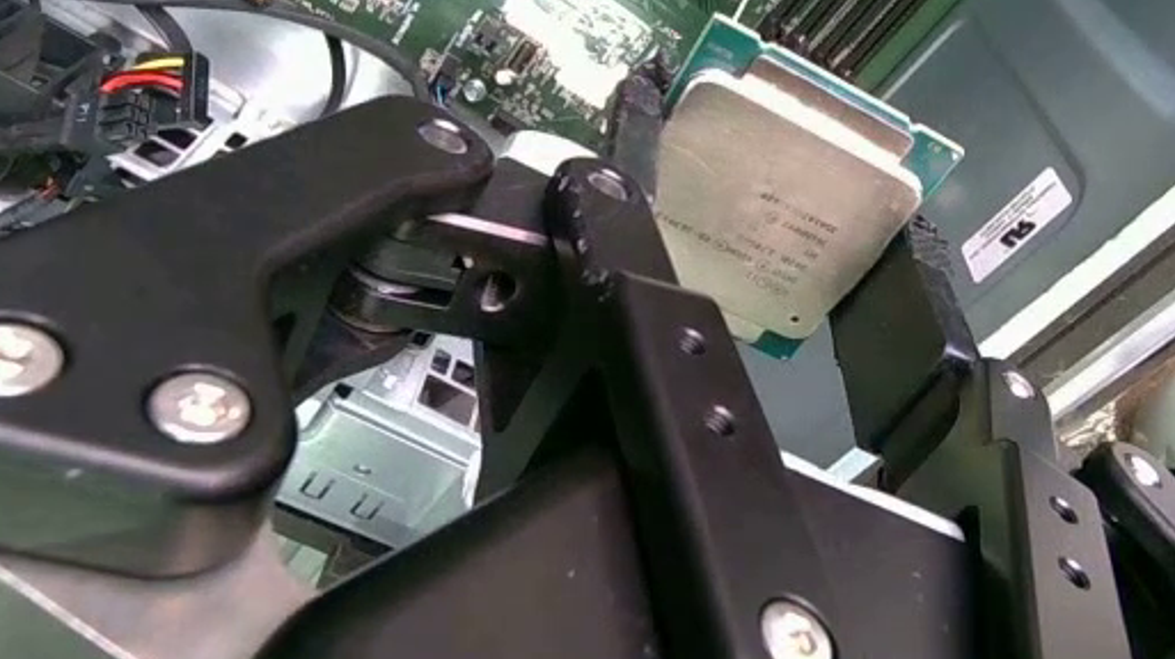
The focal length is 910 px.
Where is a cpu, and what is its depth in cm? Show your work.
Location: (782, 202)
Endpoints: (660, 128), (875, 259)
Apparent size = √((875 − 660)² + (259 − 128)²) = 252 px
Actual size ≈ 4.2 cm
Depth = focal length × actual size / apparent size = 910 × 4.2 / 252 = 15.2 cm
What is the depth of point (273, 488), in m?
0.063
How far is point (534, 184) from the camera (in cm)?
11.7
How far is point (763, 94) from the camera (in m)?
0.138
